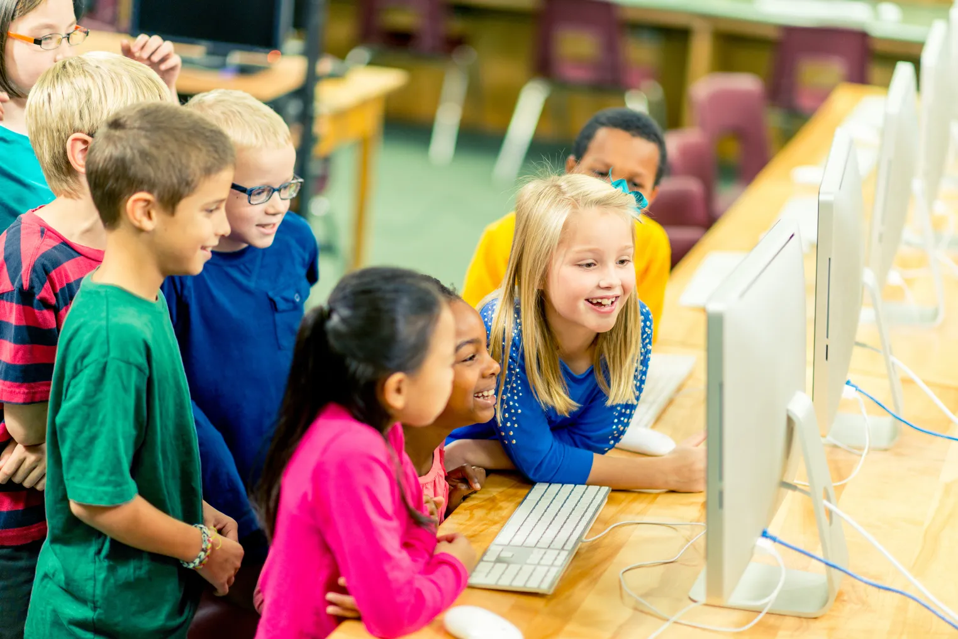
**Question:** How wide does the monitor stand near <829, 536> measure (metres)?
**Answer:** 0.2 meters.

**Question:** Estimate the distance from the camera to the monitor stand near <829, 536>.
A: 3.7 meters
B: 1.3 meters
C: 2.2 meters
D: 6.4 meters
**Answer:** C

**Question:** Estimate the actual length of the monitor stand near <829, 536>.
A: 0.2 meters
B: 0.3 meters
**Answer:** B

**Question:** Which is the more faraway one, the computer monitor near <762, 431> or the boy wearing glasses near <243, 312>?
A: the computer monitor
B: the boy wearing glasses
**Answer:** B

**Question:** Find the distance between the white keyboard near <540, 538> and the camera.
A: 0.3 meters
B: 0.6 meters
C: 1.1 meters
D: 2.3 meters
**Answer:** D

